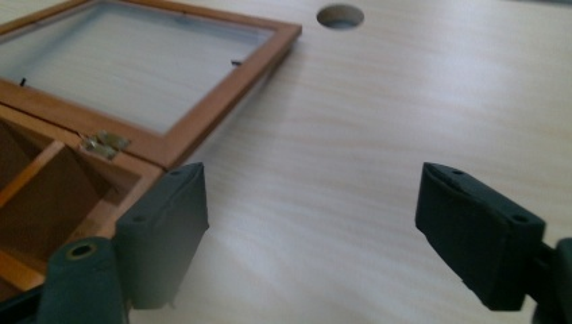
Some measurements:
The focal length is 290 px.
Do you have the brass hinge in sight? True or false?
true
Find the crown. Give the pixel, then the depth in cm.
not in frame
